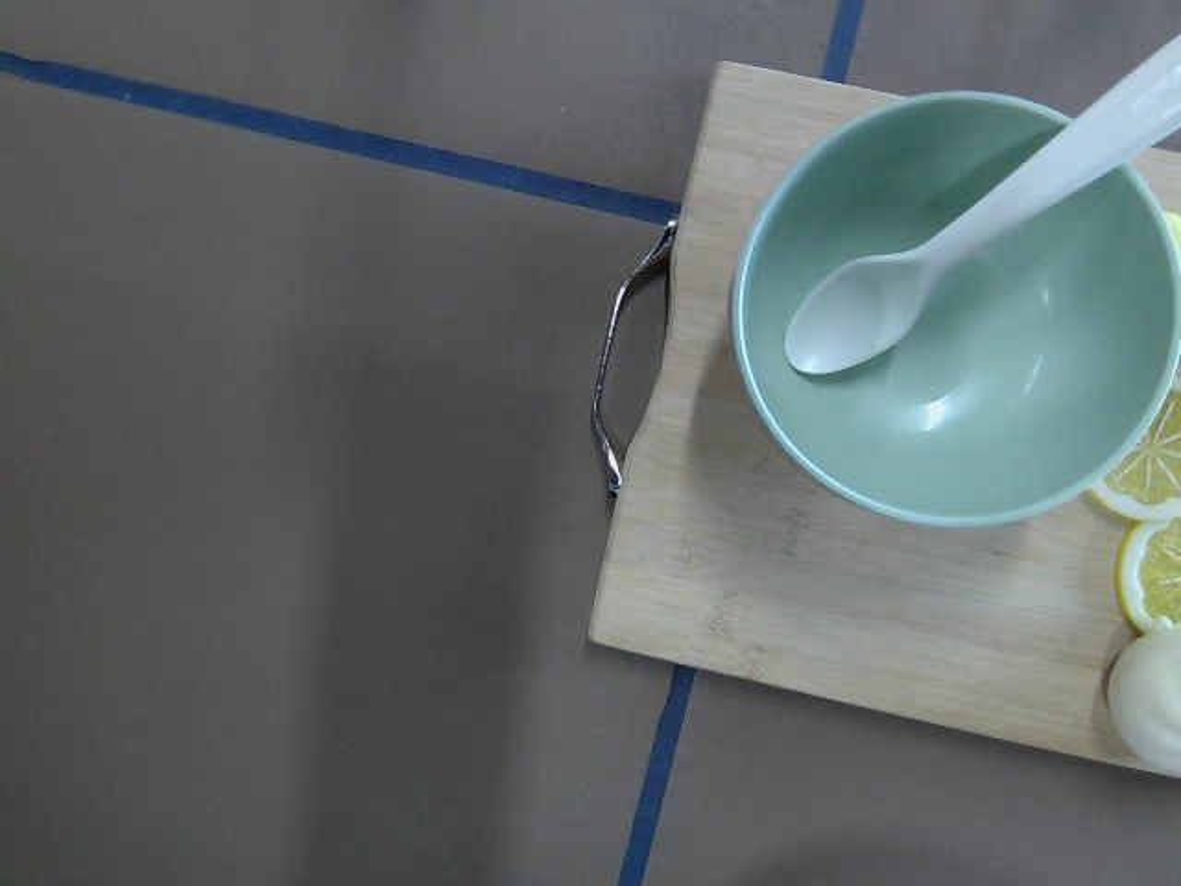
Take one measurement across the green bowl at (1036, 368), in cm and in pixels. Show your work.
Actual size: about 13.6 cm
Edges: (786, 176), (1131, 446)
Apparent size = sqrt((1131 - 786)^2 + (446 - 176)^2) = 438 px
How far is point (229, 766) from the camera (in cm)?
36.7
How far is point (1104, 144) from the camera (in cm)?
25.7
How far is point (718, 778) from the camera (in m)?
0.36
